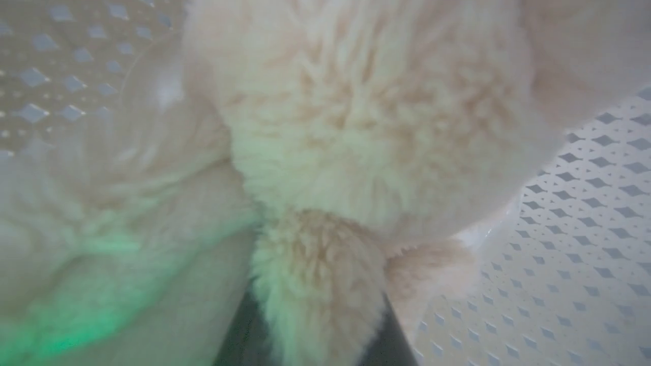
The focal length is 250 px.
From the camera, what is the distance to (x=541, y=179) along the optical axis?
16.3 centimetres

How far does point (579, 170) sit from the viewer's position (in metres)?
0.143

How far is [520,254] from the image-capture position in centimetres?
17.7

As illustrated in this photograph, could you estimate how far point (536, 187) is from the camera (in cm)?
16.5

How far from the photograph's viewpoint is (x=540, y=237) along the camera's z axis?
0.534 feet

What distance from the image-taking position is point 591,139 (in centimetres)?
13.6

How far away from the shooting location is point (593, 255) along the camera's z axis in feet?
0.447

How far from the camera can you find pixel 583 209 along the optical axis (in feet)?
0.466

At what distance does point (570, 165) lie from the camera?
0.482 feet
